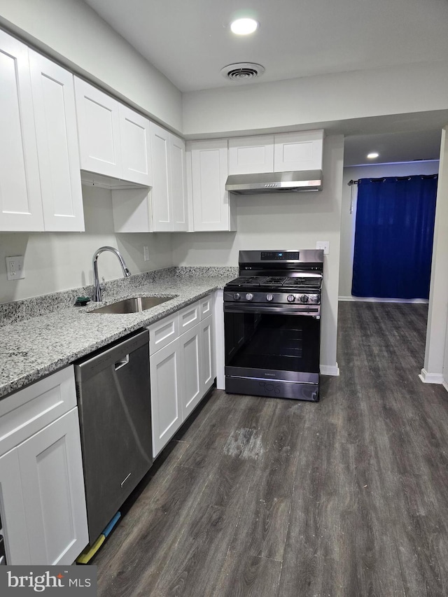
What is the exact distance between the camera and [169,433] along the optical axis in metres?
2.20

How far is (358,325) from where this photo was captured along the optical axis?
5090 mm

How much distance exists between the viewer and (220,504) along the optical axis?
183 centimetres

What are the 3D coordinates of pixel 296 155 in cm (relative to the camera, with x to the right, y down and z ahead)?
(59, -117, 299)

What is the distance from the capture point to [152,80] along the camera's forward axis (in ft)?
8.28

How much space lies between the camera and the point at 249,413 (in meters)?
2.73

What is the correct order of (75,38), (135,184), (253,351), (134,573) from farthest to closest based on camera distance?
(253,351) → (135,184) → (75,38) → (134,573)

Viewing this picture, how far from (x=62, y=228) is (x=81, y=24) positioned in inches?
39.9

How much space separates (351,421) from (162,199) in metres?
2.14

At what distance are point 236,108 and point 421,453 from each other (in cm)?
277

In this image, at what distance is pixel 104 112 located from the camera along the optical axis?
204cm

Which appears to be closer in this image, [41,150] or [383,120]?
[41,150]

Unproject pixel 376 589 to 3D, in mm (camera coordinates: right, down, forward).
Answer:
(574, 1093, 1378)

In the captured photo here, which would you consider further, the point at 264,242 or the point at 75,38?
the point at 264,242

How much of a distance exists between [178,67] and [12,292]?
1883 millimetres

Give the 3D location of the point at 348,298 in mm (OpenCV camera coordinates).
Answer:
(2325, 0, 6832)

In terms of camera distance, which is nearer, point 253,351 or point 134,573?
point 134,573

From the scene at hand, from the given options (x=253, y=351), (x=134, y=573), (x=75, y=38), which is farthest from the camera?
(x=253, y=351)

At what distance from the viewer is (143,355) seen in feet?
6.01

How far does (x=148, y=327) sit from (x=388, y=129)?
2592mm

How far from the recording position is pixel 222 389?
3.17 m

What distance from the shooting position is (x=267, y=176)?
3.01m

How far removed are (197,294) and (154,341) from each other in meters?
0.70
